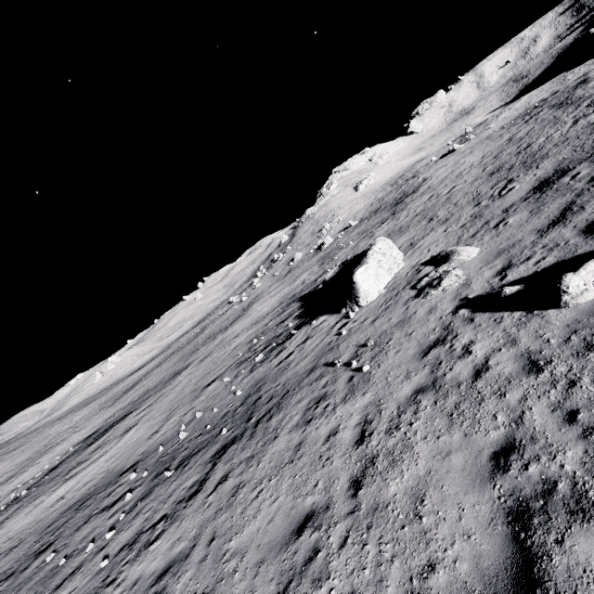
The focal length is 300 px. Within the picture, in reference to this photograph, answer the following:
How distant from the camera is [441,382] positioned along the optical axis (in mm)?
7422

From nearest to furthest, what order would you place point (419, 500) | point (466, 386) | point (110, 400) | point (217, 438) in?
point (419, 500) → point (466, 386) → point (217, 438) → point (110, 400)

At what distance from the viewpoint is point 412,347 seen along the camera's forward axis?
9500 mm

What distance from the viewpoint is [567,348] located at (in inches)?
242

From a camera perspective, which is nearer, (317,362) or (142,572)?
(142,572)

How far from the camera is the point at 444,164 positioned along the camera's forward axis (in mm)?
49312

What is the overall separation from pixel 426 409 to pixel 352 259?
595 inches

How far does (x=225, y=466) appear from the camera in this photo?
10023mm

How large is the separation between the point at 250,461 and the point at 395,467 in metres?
5.11

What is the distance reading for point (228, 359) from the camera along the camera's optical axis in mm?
23609

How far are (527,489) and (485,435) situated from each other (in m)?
1.15

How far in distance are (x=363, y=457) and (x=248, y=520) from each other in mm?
3283

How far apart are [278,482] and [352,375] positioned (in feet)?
13.2

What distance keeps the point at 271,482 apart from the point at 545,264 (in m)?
10.3

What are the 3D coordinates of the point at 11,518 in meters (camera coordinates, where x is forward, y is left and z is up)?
(20.16, 19.37, -15.02)

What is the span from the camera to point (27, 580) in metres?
11.2

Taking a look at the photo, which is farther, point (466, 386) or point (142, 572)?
point (142, 572)

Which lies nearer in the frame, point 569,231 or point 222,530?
point 222,530

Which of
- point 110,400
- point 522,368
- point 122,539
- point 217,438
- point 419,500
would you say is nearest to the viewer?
point 419,500

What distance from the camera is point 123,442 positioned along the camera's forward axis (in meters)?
20.5

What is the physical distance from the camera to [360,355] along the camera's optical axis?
1114 cm

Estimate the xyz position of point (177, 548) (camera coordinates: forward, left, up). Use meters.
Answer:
(7.93, 3.18, -6.70)

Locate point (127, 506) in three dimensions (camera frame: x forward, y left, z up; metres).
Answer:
(11.76, 6.71, -8.29)
